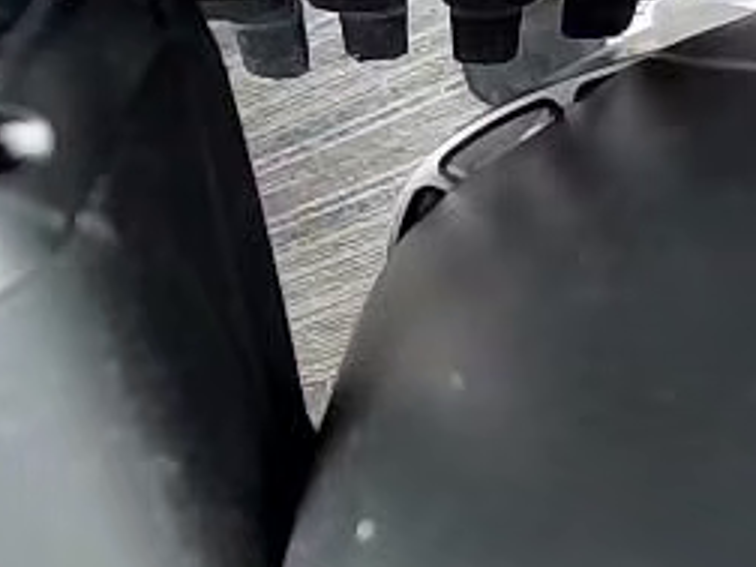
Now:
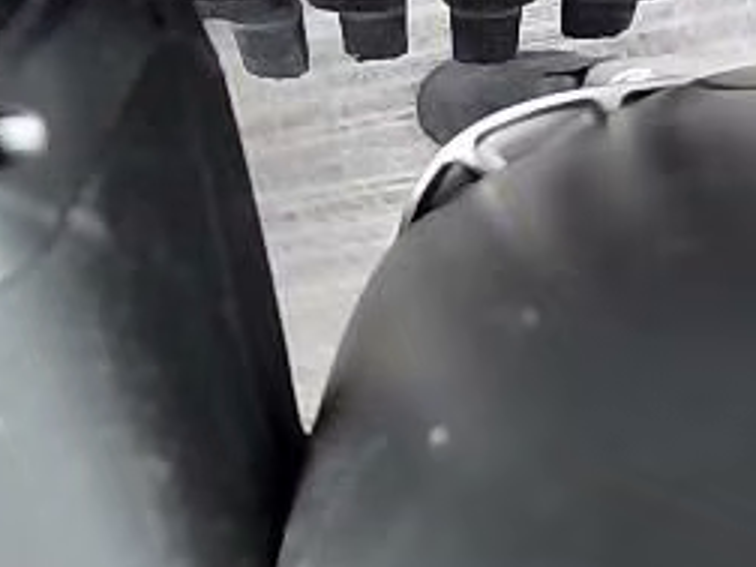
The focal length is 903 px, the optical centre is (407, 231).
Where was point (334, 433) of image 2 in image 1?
on the gripper
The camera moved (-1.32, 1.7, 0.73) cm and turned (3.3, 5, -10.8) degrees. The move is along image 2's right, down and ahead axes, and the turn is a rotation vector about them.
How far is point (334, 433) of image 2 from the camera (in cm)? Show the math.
Match in image 1: it moves with the camera, so can't triangulate
Estimated depth ≈ 8.2 cm
